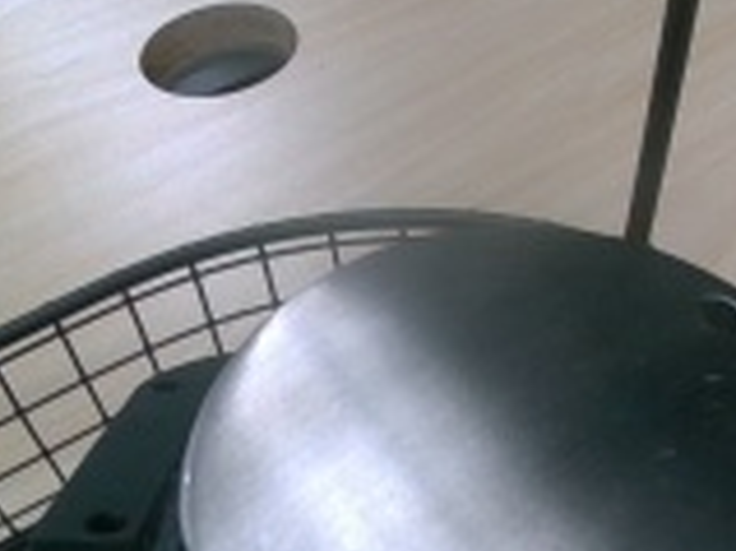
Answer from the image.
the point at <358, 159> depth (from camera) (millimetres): 279
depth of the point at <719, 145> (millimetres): 268
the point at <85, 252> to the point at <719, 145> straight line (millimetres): 169
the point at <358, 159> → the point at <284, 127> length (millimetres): 27
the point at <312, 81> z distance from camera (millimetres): 307
